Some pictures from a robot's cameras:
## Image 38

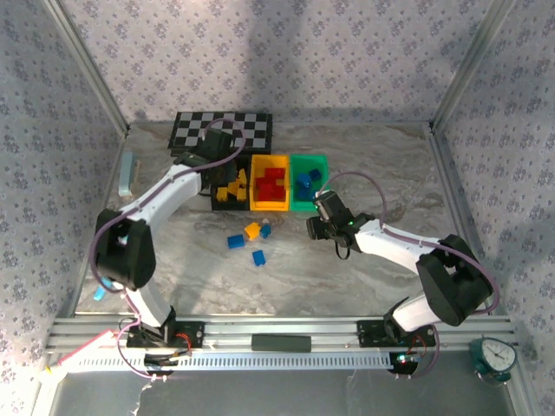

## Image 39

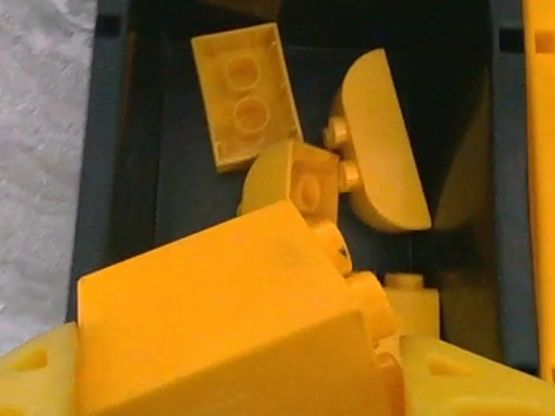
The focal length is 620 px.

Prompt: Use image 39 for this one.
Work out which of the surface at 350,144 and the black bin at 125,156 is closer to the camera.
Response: black bin at 125,156

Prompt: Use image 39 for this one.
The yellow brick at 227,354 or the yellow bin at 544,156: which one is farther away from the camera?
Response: yellow bin

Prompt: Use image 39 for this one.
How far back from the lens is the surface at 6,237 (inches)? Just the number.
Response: 9.2

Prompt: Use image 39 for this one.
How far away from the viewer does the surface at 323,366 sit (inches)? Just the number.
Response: 3.2

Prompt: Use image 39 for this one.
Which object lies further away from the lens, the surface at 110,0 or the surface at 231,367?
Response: surface at 110,0

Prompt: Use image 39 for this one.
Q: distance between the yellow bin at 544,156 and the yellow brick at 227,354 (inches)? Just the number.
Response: 4.8

